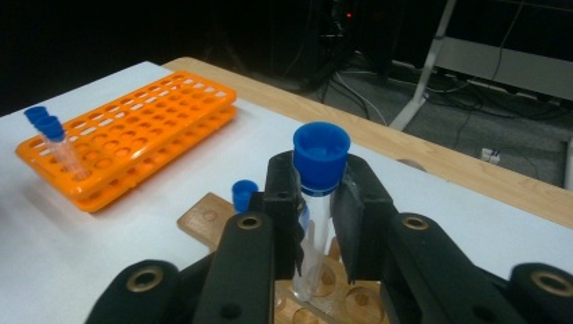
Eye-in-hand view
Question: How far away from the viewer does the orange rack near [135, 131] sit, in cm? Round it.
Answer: I'd estimate 35 cm.

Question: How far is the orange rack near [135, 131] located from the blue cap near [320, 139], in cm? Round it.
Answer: Best guess: 33 cm.

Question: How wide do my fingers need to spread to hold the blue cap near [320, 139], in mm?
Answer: Probably around 15 mm.

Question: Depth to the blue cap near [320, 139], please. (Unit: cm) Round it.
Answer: 9 cm from the camera.

